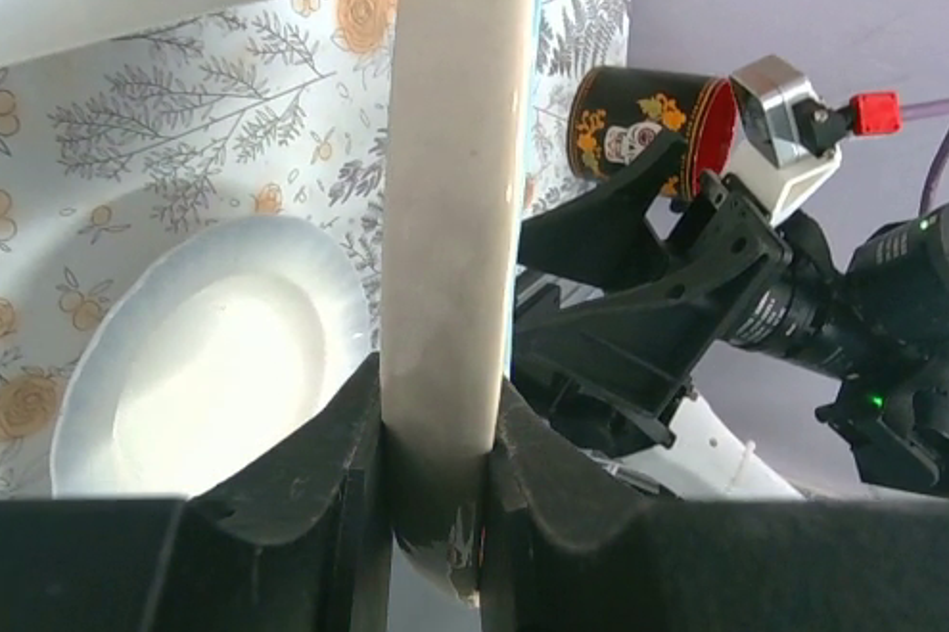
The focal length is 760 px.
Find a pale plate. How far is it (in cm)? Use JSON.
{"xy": [238, 332], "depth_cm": 37.5}
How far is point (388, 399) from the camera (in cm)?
10.4
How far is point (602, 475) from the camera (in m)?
0.086
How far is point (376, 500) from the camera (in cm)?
8.7
